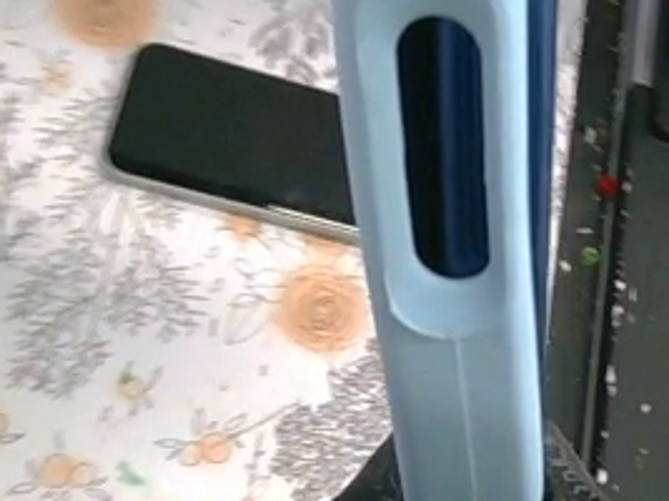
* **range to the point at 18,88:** 0.454 meters
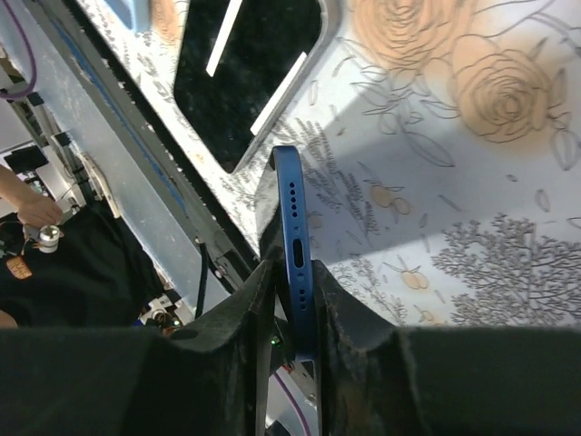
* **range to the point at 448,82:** 0.112 meters
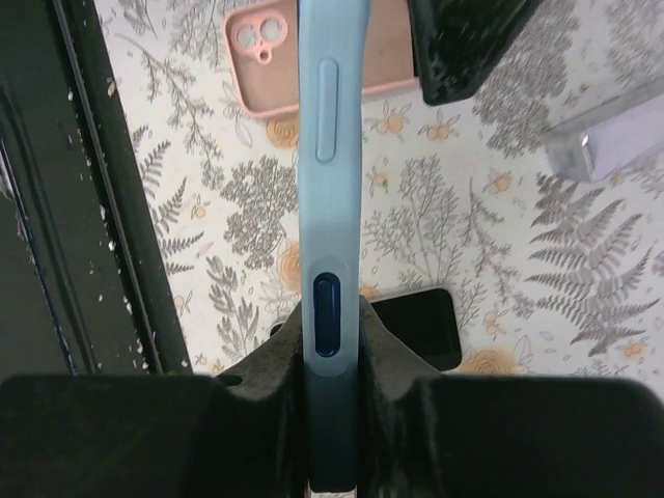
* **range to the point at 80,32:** 0.293 meters
